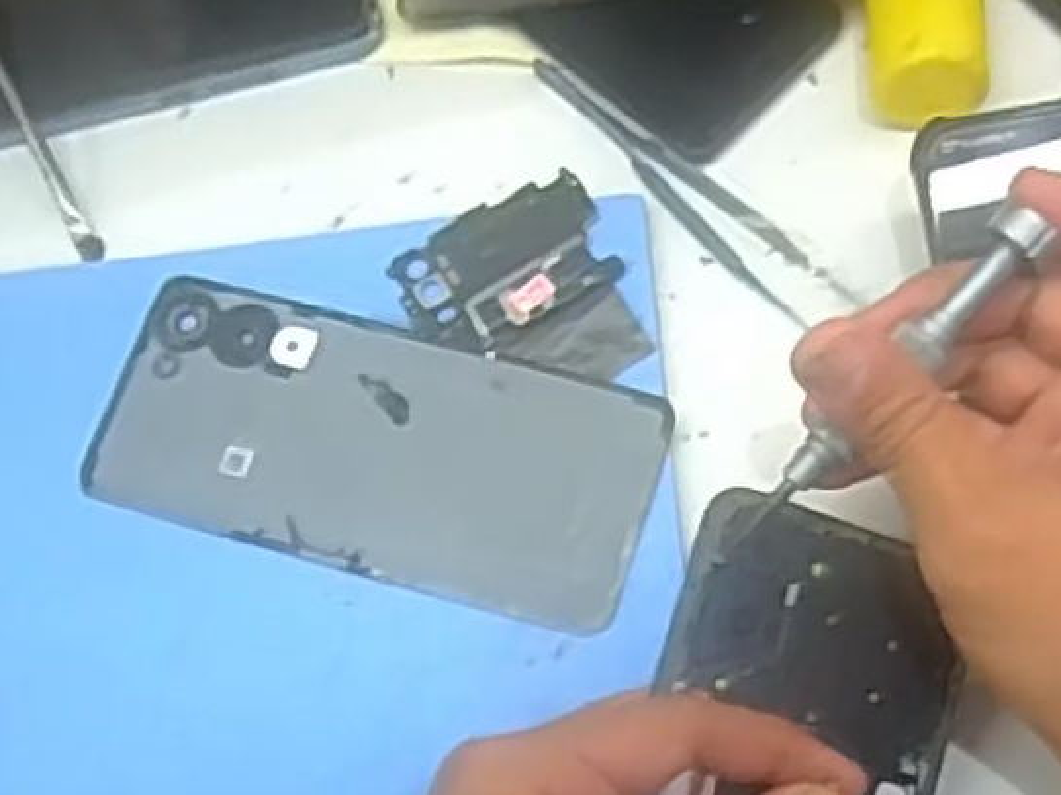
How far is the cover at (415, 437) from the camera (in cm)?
41.1
